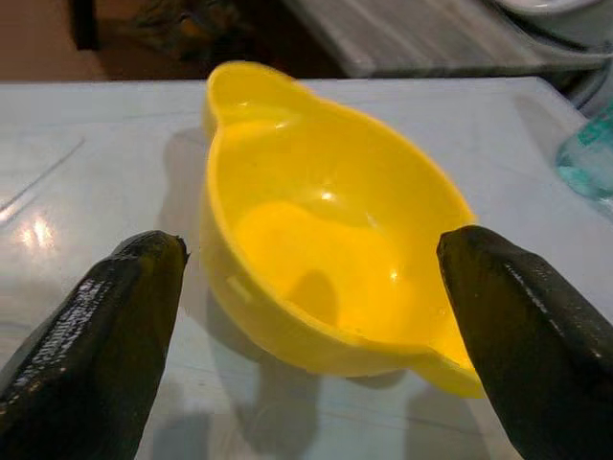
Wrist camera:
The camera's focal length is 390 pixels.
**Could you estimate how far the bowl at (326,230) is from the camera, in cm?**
It's roughly 19.4 cm from the lens.

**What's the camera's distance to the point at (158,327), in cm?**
8.0 cm.

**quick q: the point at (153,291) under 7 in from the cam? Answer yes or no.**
yes

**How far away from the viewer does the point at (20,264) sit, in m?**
It's about 0.127 m away.

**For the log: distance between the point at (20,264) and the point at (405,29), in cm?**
That's roughly 37.0 cm.

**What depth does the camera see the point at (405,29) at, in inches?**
14.7 in from the camera.

